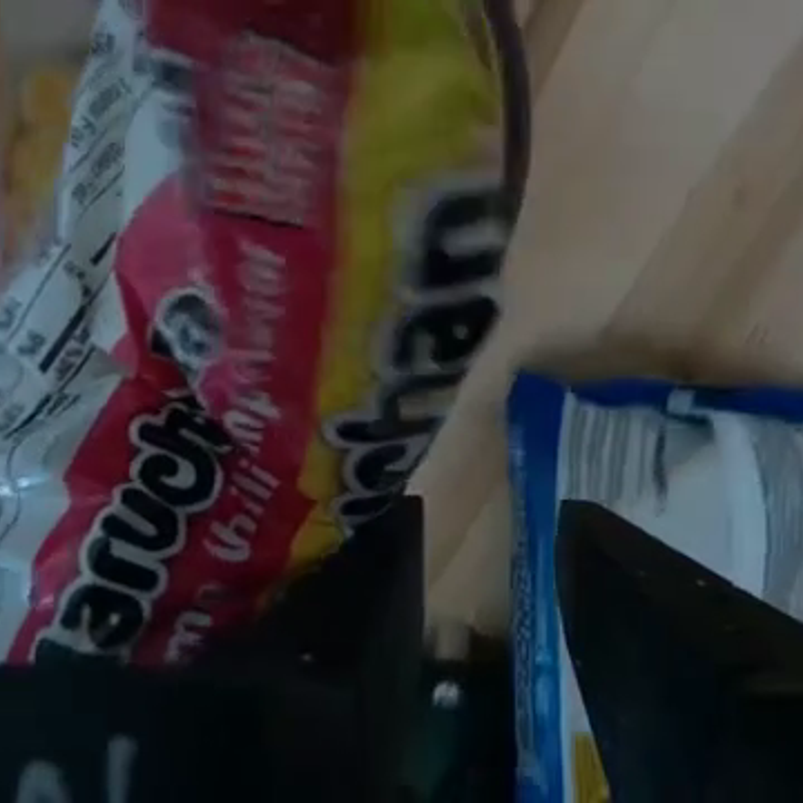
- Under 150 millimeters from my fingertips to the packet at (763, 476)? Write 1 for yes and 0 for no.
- 1
